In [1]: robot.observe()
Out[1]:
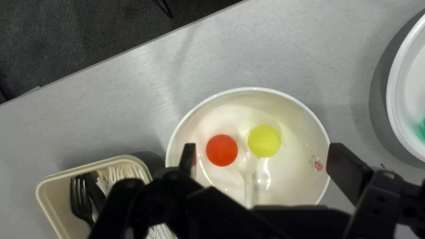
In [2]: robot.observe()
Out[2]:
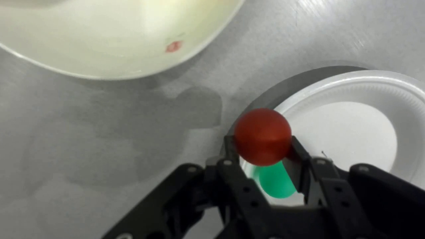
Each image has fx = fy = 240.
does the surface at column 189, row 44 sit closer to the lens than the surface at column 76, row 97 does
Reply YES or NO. YES.
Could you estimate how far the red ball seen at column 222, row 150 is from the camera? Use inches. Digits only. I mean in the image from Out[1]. 11.6
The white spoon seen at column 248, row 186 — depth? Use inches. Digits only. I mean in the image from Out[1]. 12.1
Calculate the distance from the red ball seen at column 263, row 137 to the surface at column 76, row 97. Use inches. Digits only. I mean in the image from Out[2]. 6.9
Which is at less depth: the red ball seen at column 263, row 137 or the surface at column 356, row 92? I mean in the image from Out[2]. red ball seen at column 263, row 137
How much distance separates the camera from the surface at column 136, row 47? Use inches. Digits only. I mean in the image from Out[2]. 6.6
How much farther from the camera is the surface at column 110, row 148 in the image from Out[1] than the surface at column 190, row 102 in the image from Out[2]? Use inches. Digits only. 4.3
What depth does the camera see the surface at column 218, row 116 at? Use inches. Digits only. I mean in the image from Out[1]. 12.0
